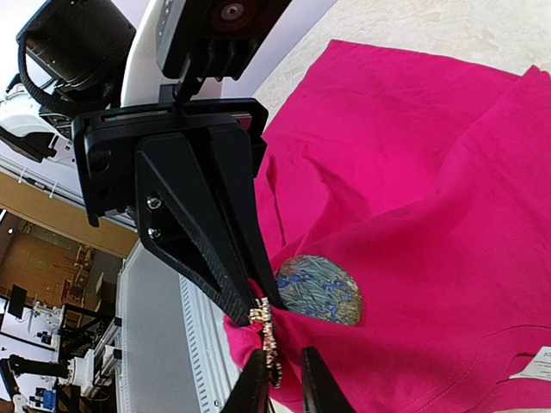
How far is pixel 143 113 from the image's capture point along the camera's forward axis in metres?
0.116

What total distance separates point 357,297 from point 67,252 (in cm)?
608.6

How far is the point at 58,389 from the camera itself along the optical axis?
2.021 meters

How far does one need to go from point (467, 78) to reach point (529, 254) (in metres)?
0.213

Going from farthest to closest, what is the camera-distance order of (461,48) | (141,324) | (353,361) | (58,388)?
1. (58,388)
2. (141,324)
3. (461,48)
4. (353,361)

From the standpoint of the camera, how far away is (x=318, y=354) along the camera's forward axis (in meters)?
0.084

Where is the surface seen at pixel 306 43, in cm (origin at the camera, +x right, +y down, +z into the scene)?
(6.5, -37.4, 59.8)

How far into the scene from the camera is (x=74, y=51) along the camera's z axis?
0.388 feet

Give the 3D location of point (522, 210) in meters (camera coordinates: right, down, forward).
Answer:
(0.192, 0.003, 0.175)

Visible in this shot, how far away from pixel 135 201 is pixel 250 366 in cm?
9.8

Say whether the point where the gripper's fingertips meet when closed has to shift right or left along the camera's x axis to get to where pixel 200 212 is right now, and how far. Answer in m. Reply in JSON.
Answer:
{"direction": "left", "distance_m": 0.029}

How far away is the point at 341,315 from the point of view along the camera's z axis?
0.375 ft

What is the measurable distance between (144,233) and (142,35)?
9.0cm

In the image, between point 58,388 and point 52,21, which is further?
point 58,388

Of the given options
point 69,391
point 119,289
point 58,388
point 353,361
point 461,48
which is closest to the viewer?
point 353,361

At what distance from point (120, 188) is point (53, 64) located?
93mm

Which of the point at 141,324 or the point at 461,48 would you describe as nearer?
the point at 461,48

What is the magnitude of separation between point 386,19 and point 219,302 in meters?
0.528

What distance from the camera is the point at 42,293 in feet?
12.564

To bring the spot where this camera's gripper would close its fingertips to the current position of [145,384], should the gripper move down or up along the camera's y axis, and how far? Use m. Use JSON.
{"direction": "down", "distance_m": 0.334}

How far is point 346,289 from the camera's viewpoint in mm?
126

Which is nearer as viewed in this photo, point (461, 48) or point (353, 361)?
point (353, 361)

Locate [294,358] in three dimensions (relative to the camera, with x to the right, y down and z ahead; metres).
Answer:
(0.006, 0.054, 0.095)

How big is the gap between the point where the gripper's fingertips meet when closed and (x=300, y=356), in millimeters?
7

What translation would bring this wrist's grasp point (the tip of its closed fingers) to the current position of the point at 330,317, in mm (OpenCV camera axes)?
(20, -8, 18)

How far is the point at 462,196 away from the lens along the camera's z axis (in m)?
0.202

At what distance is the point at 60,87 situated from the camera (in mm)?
150
